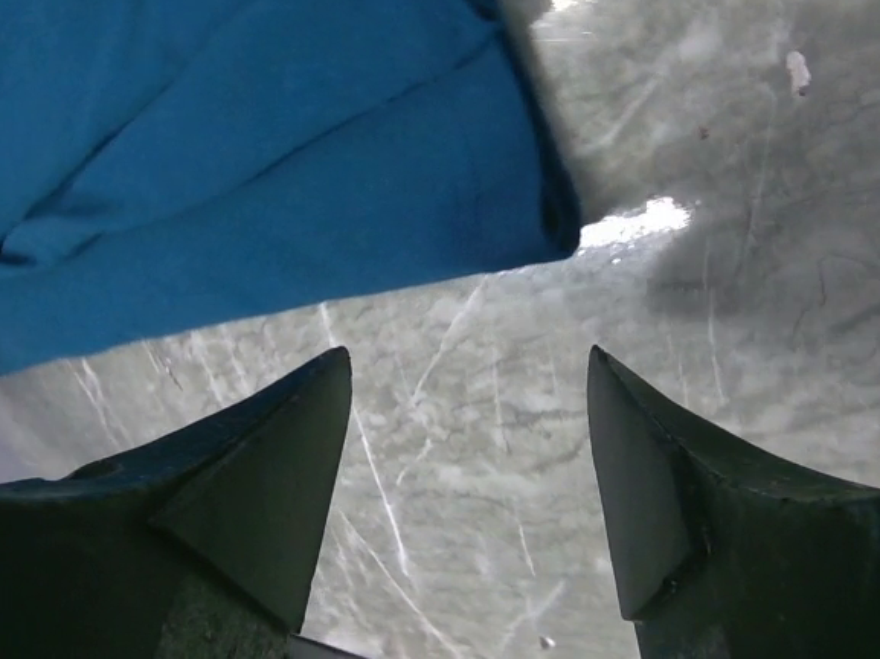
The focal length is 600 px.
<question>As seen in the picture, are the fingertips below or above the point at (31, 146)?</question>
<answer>Below</answer>
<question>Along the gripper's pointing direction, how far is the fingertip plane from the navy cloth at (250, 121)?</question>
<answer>6.9 cm</answer>
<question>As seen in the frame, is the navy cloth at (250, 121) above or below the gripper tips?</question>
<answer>Above</answer>
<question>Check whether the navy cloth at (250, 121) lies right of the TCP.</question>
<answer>No</answer>
